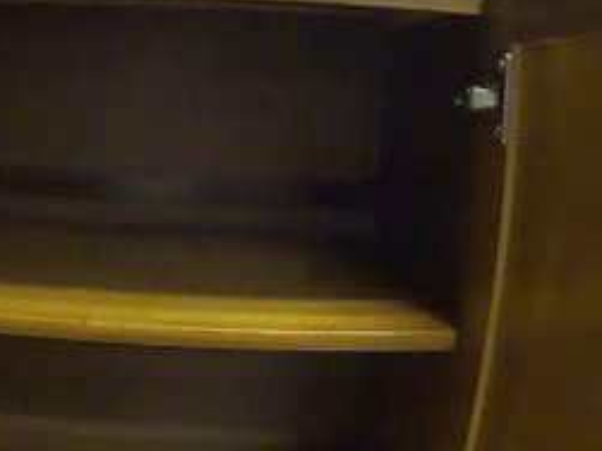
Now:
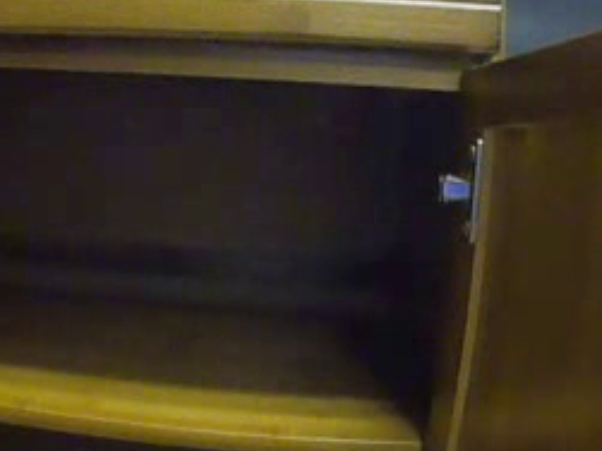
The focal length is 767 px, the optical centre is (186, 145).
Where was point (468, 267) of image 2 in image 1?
[499, 167]
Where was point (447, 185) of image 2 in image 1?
[474, 96]
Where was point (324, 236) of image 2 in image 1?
[308, 163]
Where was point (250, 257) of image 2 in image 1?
[238, 185]
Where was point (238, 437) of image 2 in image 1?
[293, 336]
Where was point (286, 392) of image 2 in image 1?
[316, 298]
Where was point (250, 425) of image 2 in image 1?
[300, 325]
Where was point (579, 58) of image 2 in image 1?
out of view
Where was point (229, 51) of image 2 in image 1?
out of view
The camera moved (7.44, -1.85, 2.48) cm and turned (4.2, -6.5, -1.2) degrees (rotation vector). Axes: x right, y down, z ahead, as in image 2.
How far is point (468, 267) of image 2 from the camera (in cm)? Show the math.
In image 1: (499, 167)
Lens distortion: too large to triangulate
Depth by eye ≈ 32.8 cm
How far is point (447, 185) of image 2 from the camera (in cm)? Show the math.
In image 1: (474, 96)
Lens distortion: too large to triangulate
Depth by eye ≈ 34.3 cm
